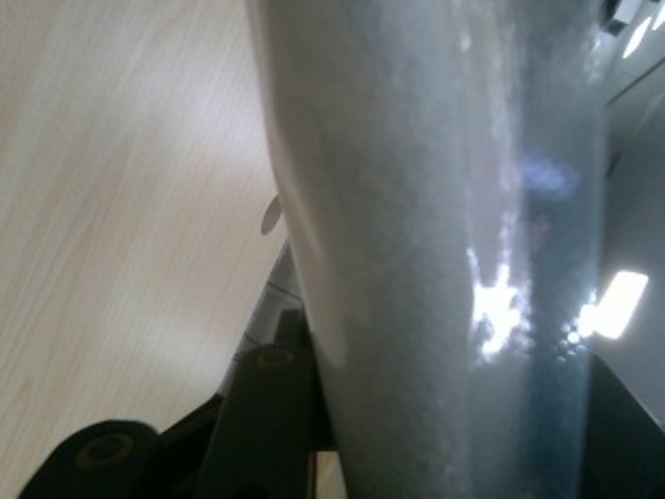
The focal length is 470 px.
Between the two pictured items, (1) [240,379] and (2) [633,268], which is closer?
(1) [240,379]

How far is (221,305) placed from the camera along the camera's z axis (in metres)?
0.505

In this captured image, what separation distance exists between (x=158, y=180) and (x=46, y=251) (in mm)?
82

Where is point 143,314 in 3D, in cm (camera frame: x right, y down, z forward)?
(-14.1, 4.9, 35.6)

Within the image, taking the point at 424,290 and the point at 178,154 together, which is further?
the point at 178,154

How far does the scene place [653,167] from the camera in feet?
10.504

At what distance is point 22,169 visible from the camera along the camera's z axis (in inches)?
7.97

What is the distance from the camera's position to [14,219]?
0.210m

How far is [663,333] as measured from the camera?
2.755 meters

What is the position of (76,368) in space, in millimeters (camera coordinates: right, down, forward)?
(-165, 77, 307)

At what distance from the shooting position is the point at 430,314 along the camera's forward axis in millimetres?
62

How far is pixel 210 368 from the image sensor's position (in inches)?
22.30

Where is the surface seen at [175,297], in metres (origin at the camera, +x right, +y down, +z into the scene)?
(-0.129, 0.040, 0.394)

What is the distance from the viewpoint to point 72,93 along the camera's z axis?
20.8cm

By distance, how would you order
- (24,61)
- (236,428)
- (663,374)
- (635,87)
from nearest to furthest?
1. (236,428)
2. (24,61)
3. (663,374)
4. (635,87)

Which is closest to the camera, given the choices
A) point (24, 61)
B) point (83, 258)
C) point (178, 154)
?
point (24, 61)

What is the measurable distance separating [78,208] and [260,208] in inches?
9.69

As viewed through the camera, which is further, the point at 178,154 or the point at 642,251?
the point at 642,251

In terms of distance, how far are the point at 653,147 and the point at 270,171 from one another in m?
3.708

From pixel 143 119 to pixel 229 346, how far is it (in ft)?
1.295

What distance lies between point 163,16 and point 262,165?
202mm

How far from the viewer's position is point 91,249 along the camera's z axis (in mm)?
267

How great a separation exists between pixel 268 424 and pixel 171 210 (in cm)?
28.8
